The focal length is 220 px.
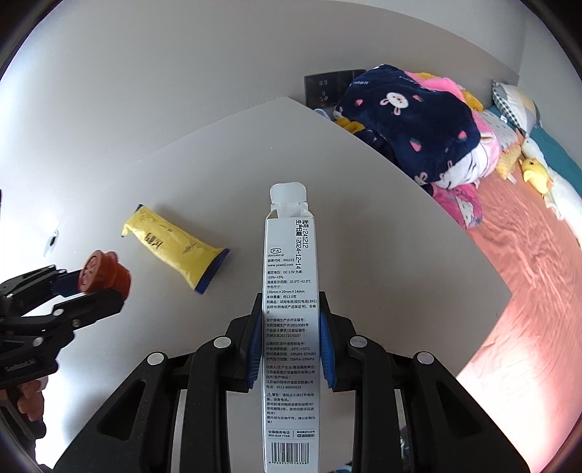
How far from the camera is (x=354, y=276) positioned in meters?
0.182

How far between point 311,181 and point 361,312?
0.495ft

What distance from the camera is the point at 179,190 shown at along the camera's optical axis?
26.1 centimetres

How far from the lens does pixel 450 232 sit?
0.632 feet

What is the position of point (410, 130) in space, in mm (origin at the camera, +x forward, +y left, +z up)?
(303, -200, 193)

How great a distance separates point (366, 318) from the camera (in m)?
0.163

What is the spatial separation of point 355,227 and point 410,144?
0.232 metres

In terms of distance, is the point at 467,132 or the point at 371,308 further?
the point at 467,132

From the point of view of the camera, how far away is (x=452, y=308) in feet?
0.508

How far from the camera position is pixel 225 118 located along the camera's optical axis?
35.4cm

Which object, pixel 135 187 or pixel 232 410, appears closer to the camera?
pixel 232 410

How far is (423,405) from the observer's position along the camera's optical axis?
0.148ft

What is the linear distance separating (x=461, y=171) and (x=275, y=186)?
1.629 feet

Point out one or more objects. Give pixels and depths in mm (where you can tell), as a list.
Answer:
- long white printed carton [290, 320]: 100 mm
- salmon sheet [527, 254]
- navy blanket [411, 123]: 298 mm
- wall socket panel [327, 89]: 399 mm

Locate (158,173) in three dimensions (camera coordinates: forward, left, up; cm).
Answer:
(29.0, 20.6, 11.0)

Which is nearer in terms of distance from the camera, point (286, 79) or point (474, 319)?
point (474, 319)

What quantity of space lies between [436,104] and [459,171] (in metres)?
0.198

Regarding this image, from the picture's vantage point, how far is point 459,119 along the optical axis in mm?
252
